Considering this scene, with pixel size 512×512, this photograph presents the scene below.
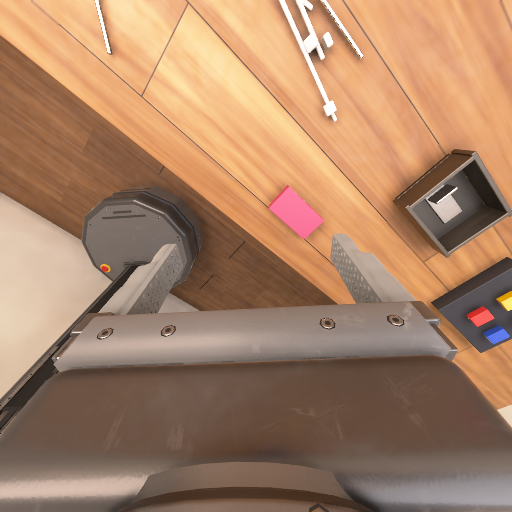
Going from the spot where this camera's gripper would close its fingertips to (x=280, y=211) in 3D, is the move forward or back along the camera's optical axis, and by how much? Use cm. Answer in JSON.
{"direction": "forward", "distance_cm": 26.6}

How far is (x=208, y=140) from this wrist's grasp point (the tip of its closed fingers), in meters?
0.31

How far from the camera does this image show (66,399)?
0.05 meters

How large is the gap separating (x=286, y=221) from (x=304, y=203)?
4.8 cm

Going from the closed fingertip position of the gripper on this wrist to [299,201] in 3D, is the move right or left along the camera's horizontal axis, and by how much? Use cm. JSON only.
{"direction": "right", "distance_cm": 8.3}

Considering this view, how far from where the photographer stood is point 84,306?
1082 millimetres

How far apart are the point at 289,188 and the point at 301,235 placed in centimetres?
9.9

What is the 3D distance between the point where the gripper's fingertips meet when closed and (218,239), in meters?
1.17

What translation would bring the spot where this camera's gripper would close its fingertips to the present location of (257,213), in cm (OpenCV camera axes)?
(0.4, -8.3, 29.1)

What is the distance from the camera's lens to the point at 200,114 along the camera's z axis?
14.61 inches

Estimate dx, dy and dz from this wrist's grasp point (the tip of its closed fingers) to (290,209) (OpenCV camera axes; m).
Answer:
(0.067, -0.086, 0.264)

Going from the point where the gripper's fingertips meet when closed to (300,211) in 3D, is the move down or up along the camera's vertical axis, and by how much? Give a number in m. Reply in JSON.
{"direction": "up", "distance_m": 0.082}

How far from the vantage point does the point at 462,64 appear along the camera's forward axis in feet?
1.10

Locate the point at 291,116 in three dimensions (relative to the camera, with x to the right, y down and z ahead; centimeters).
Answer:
(5.9, -23.3, 37.1)

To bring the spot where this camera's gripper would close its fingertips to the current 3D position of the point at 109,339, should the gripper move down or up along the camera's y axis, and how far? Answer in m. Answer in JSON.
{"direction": "down", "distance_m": 0.030}

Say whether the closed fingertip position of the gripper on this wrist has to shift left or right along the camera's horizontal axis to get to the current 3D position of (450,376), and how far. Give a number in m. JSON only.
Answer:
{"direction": "right", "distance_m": 0.046}

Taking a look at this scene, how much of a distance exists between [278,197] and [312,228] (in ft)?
0.31

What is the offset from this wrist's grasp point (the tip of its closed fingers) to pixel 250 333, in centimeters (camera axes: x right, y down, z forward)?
(-0.1, 2.7, -9.6)

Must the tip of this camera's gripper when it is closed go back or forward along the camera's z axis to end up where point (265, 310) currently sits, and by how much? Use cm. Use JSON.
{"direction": "back", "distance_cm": 8.8}

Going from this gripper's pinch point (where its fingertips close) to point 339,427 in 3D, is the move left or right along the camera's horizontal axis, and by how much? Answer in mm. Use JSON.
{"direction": "right", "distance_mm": 18}
